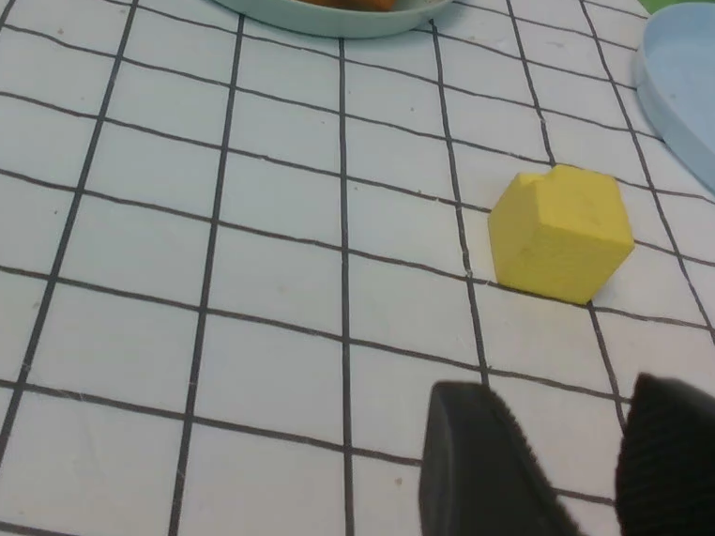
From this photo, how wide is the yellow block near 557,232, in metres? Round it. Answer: About 0.05 m.
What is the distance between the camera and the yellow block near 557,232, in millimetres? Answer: About 283 mm.
